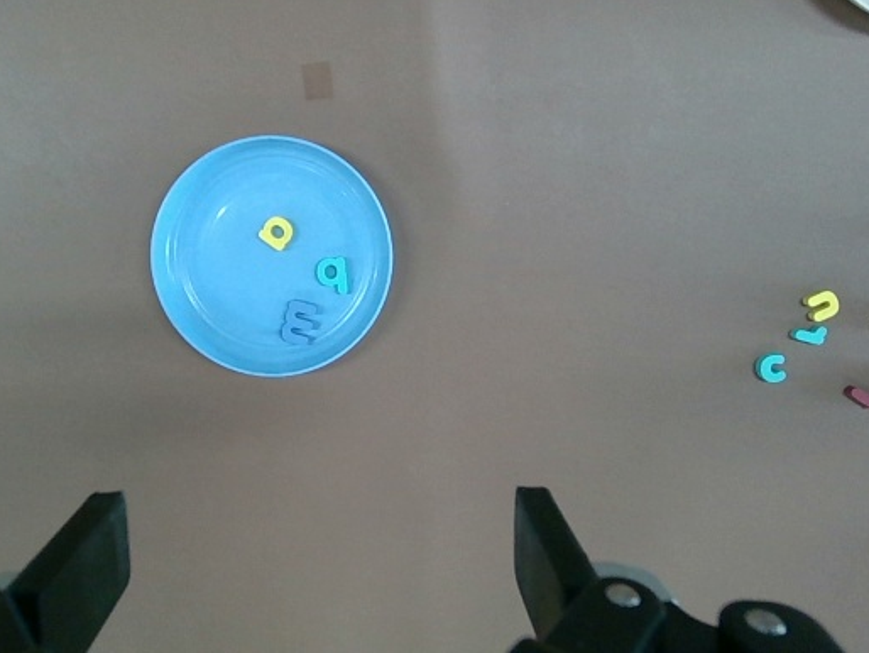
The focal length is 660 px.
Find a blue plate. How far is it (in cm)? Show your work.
Location: (271, 251)
Edge pixels: (186, 170), (357, 341)
Apparent size = sqrt((357 - 186)^2 + (341 - 170)^2) = 242 px
Real size: about 19.7 cm
Depth = focal length * real size / apparent size = 660 * 19.7 / 242 = 53.7 cm
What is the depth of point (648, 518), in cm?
58.3
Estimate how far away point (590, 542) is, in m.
0.585
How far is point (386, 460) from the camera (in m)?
0.578
